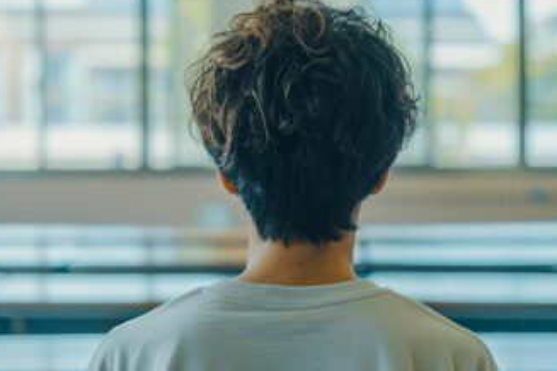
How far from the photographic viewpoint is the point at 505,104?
6.49m

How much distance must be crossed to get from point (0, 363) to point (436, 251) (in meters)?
2.50

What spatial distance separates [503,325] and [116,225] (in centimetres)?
386

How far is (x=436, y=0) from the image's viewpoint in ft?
21.0

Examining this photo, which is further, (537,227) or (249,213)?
(537,227)

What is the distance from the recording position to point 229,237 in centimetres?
466

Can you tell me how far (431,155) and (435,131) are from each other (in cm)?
18

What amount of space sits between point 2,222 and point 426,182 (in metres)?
3.18

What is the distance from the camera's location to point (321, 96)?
0.86 m

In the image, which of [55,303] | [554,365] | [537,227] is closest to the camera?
[554,365]

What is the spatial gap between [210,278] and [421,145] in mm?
3377

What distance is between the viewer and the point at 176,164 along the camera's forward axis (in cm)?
655

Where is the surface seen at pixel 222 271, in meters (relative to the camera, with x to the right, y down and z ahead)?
(-0.23, 0.35, 3.59)

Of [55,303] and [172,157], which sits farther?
[172,157]

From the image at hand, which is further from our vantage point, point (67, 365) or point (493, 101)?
point (493, 101)

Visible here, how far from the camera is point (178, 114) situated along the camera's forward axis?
21.5ft

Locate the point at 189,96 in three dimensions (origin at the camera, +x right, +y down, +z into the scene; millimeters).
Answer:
(-97, -98, 952)

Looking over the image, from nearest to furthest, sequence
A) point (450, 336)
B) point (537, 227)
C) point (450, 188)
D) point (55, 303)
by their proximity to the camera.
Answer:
1. point (450, 336)
2. point (55, 303)
3. point (537, 227)
4. point (450, 188)

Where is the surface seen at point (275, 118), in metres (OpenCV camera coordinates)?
(0.00, -0.07, 0.86)

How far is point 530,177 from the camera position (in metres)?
6.40

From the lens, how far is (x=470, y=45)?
21.2ft

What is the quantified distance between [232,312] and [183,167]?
573cm

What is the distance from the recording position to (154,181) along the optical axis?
6.51 m
